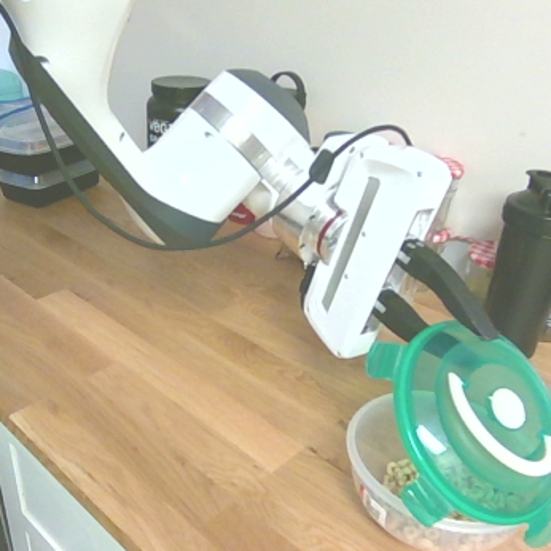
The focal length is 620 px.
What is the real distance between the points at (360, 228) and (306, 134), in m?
0.111
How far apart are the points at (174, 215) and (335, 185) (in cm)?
14.2
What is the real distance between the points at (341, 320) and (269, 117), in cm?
19.5
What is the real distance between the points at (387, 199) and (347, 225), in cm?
5.3
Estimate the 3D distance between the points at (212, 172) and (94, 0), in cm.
18.7
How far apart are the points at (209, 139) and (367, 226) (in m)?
0.155
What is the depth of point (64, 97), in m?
0.438
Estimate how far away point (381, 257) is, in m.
0.524
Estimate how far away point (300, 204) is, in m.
0.564
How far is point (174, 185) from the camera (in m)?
0.540
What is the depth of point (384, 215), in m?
0.513
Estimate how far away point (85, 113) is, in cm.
45.3
